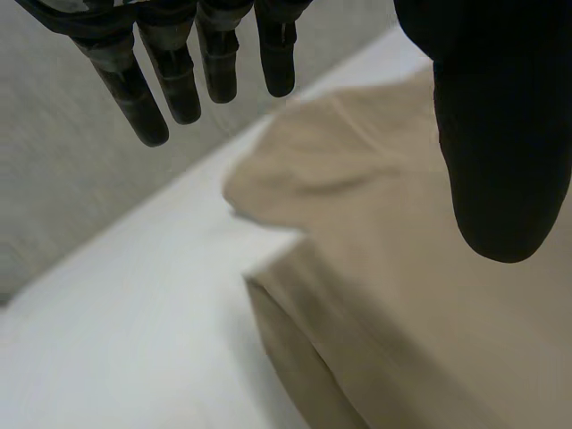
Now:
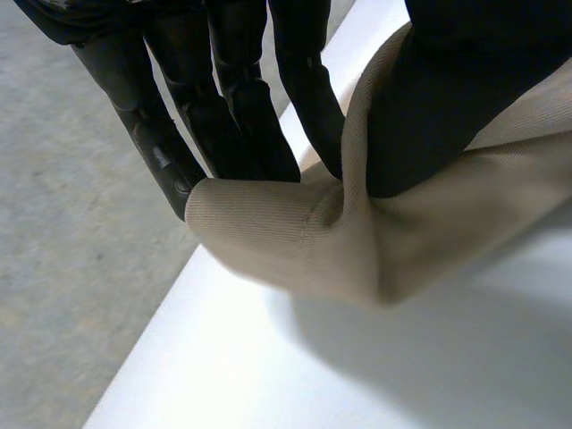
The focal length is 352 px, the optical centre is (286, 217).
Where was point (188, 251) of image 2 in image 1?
[177, 174]
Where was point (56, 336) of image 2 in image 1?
[82, 192]
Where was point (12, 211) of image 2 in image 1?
[83, 109]
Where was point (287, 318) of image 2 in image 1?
[209, 225]
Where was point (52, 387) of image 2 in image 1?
[69, 219]
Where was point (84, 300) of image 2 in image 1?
[105, 178]
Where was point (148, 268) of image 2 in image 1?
[149, 174]
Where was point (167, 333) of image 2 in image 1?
[148, 216]
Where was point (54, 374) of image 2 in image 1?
[73, 212]
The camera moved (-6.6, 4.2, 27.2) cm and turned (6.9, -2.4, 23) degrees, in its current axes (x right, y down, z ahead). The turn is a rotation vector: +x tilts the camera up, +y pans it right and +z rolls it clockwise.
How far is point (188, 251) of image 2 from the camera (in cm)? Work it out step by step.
Same point in image 1: (177, 174)
Lens distortion: small
Corrected for the turn = (177, 174) rotated by (-6.9, 2.4, -23) degrees = (193, 258)
Parallax in y = 258 - 251 = 7 px, too small to triangulate
Depth by eye ≈ 49.9 cm
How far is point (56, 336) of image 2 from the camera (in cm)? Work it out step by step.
Same point in image 1: (82, 192)
Lens distortion: small
Corrected for the turn = (82, 192) rotated by (-6.9, 2.4, -23) degrees = (113, 311)
Parallax in x = 113 - 56 = 57 px
Pixels from centre = 113 - 286 = -173 px
Depth = (focal length × move right - pixels from centre × move ahead) / parallax = (352 × (-6.6) - (-173) × 27.2) / 57 = (-2323.2 - (-4705.6)) / 57 = 2382.4 / 57 = 41.8 cm
